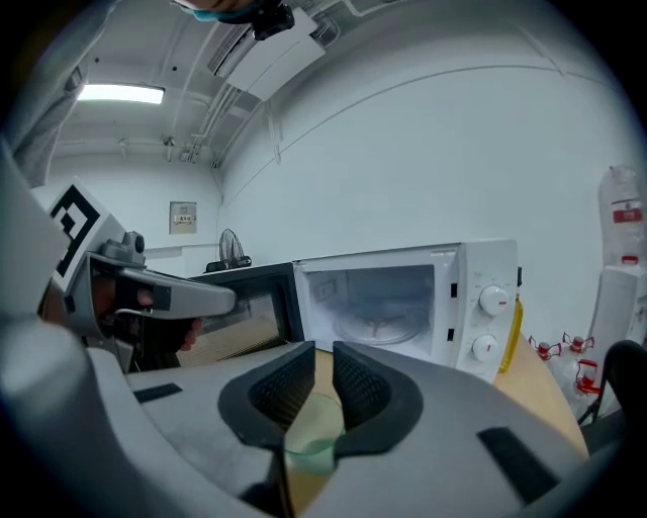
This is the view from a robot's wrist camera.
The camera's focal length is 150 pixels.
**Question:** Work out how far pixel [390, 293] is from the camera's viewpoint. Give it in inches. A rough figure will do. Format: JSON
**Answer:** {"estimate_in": 20}

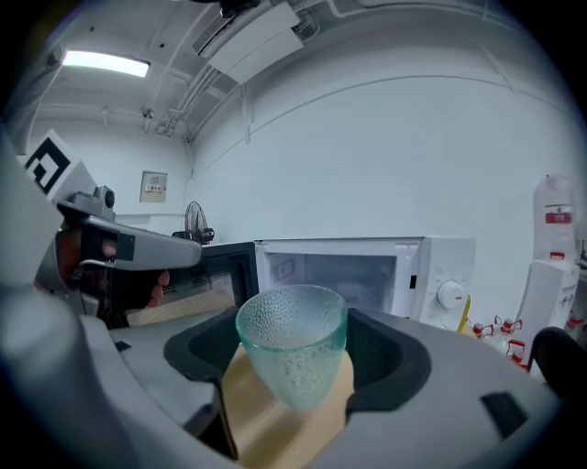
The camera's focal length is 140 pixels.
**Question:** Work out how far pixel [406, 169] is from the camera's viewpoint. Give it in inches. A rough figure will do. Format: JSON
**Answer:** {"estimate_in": 24}

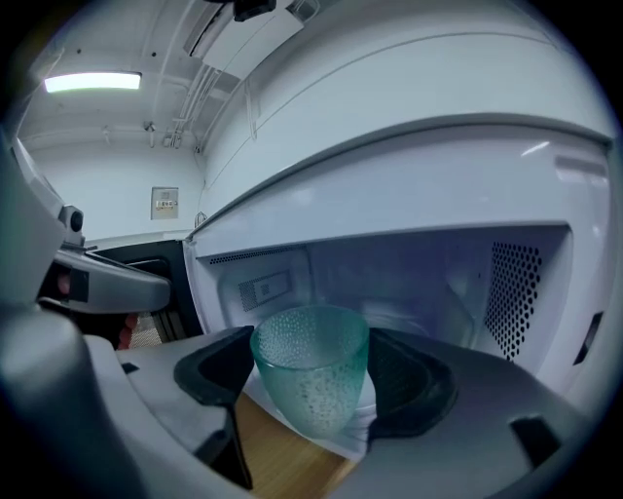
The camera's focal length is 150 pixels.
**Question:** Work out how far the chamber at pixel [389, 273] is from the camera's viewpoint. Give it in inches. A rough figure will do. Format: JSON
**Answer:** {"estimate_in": 11}

